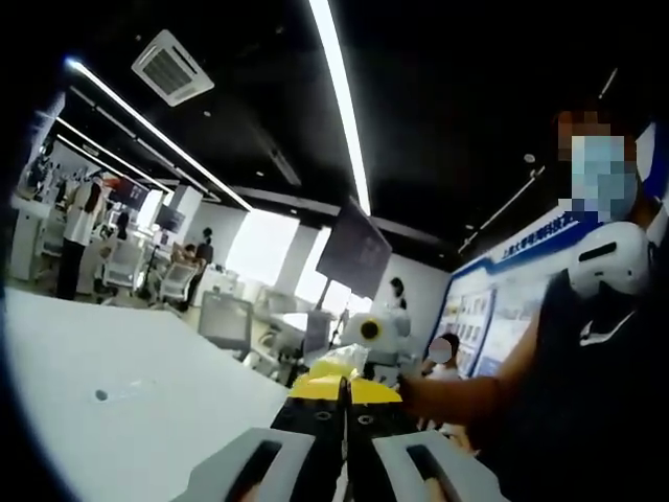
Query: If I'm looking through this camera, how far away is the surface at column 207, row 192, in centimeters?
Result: It's roughly 518.6 cm from the lens.
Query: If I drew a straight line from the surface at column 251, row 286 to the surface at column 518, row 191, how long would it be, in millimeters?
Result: Looks like 5247 mm.
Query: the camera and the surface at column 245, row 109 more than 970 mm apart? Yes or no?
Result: yes
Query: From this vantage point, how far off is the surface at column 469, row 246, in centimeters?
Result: It's roughly 349.6 cm from the lens.
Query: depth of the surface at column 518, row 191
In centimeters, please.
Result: About 177.3 cm.
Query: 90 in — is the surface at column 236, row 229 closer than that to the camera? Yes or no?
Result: no
